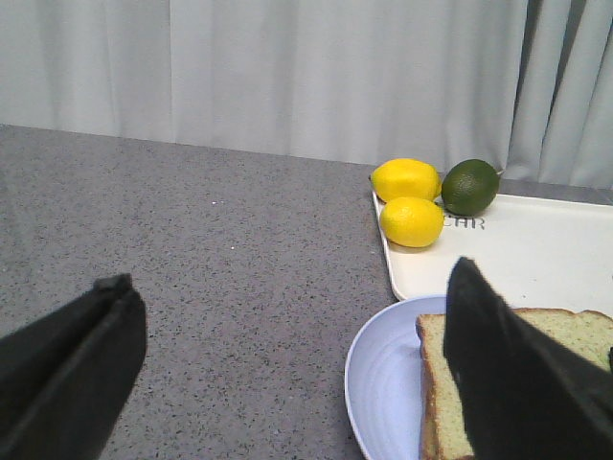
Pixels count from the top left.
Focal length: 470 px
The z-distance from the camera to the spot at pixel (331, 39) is 68 cm.
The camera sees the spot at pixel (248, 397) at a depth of 34 cm.
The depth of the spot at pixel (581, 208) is 66 cm.
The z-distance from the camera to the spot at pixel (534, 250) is 55 cm.
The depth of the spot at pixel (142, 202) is 57 cm.
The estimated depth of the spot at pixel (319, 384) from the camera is 36 cm.
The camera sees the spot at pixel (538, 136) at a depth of 72 cm.
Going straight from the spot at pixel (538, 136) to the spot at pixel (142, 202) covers 58 cm.
